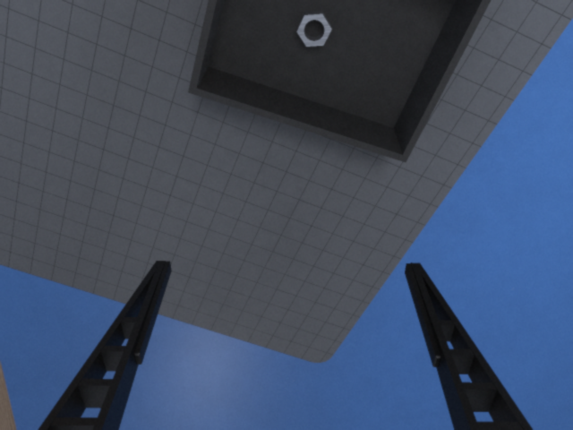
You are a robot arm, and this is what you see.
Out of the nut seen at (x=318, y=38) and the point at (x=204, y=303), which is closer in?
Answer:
The nut seen at (x=318, y=38).
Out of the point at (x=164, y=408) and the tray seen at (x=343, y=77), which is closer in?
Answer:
The tray seen at (x=343, y=77).
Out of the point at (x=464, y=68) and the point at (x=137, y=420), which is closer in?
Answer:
The point at (x=464, y=68).
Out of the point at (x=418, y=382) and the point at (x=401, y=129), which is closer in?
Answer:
The point at (x=401, y=129).
